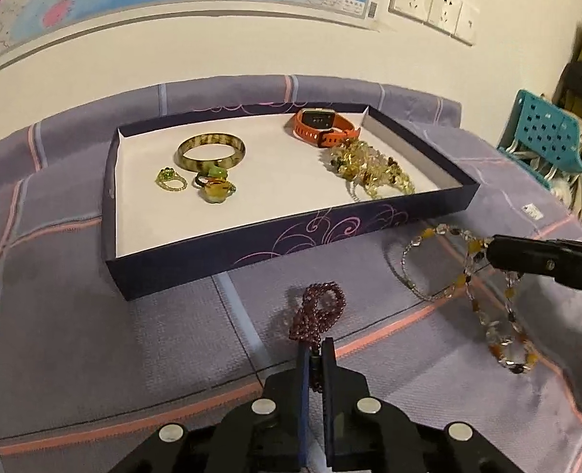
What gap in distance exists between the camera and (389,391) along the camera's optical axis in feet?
0.396

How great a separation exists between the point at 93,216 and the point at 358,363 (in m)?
0.208

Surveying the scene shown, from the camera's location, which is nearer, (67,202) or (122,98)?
(67,202)

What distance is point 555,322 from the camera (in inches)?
6.26

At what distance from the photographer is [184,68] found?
31.1 centimetres

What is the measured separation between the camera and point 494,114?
635mm

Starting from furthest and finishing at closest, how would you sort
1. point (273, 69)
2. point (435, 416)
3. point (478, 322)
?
point (273, 69)
point (478, 322)
point (435, 416)

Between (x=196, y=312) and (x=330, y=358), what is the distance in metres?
0.078

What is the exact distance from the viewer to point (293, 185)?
23.5cm

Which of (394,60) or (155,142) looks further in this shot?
(394,60)

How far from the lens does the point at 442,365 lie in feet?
0.435

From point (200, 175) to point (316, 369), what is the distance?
0.174 metres

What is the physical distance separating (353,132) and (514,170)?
31.7 cm

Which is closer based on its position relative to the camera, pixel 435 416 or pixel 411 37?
pixel 435 416

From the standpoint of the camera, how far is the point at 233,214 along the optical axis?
202 millimetres

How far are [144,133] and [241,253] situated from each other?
188mm

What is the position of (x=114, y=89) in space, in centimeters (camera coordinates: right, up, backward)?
(-21.6, 18.6, -28.2)

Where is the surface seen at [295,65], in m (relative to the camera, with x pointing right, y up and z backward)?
(0.002, 0.246, -0.373)

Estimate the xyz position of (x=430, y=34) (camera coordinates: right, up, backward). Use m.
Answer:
(0.241, 0.384, -0.407)

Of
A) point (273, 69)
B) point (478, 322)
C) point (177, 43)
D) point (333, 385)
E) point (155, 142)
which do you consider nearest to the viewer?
point (333, 385)

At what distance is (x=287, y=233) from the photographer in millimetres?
167

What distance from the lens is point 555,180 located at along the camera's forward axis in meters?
0.616

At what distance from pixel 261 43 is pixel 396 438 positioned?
0.420 metres
